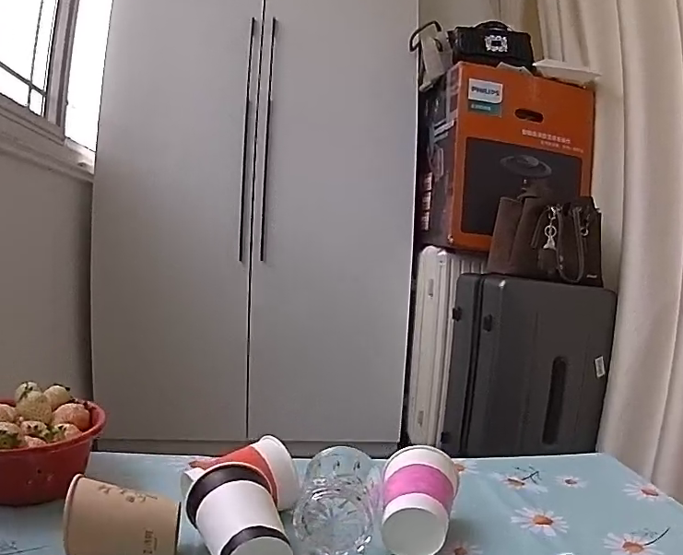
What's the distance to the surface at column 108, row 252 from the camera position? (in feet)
approximately 5.5ft

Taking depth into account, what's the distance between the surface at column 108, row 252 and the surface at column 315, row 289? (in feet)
approximately 2.1ft

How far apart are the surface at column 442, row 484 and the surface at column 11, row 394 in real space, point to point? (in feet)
approximately 3.5ft

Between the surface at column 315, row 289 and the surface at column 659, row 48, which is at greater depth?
the surface at column 315, row 289

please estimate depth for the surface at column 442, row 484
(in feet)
approximately 1.5ft

